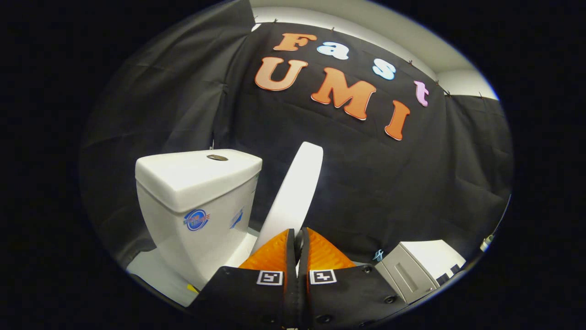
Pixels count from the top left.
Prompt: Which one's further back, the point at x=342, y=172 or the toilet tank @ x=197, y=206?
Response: the point at x=342, y=172

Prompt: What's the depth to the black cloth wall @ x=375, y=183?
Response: It's about 100.1 centimeters away.

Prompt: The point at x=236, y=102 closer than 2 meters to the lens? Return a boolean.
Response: True

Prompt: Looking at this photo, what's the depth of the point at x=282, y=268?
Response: 7.7 centimeters, roughly.

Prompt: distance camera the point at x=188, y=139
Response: Depth: 82.7 centimeters.

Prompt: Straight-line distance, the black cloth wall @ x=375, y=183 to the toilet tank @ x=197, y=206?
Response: ~111.1 centimeters

